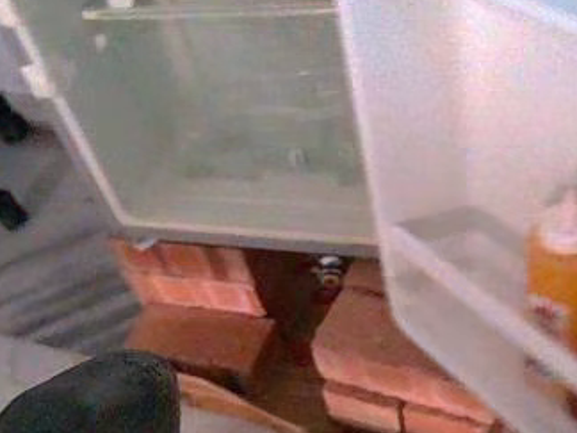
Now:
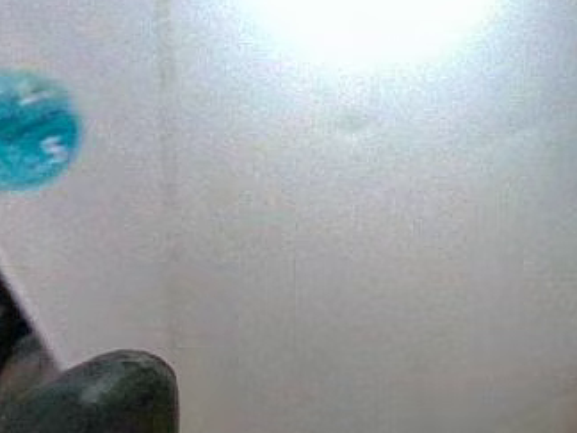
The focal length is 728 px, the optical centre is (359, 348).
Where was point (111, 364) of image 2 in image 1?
on the gripper
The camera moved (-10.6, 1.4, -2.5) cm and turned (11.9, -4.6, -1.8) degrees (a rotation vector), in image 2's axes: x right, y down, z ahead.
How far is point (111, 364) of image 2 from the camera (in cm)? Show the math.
Match in image 1: it moves with the camera, so can't triangulate
Depth ≈ 8.9 cm
